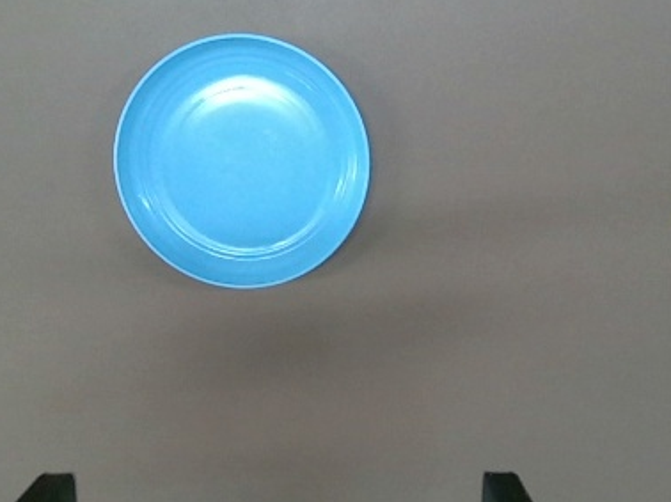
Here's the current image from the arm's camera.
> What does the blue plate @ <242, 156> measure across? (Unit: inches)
around 7.7 inches
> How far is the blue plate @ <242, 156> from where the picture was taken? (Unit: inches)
around 21.5 inches
